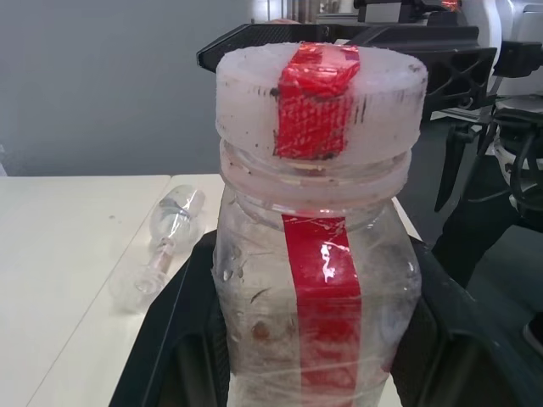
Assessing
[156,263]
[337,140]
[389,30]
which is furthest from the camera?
[156,263]

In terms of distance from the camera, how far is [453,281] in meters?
0.066

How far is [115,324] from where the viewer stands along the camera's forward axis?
32.8 cm

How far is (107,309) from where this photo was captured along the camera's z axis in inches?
13.59

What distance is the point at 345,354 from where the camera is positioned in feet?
0.216

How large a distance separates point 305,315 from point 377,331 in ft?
0.050

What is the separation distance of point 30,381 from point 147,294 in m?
0.117

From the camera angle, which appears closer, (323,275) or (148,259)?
(323,275)

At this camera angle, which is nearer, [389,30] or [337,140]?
[337,140]

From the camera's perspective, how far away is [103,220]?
49.1 cm

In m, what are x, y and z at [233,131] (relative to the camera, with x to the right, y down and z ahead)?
(-0.007, -0.014, 0.060)

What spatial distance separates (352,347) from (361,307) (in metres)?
0.010

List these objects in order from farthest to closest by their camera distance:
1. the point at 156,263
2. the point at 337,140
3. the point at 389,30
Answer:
the point at 156,263 > the point at 389,30 > the point at 337,140

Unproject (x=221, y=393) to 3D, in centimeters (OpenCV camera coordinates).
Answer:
(-1.0, 3.8, 6.7)

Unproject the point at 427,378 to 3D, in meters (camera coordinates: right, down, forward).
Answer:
(0.029, 0.032, 0.062)

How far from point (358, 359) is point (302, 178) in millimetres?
39

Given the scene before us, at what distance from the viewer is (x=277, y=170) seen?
0.194 feet

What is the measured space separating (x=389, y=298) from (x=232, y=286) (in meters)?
0.029

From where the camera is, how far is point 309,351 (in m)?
0.065

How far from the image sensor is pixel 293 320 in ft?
0.201

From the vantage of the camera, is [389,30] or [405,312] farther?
[389,30]

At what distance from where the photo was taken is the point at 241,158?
61 mm
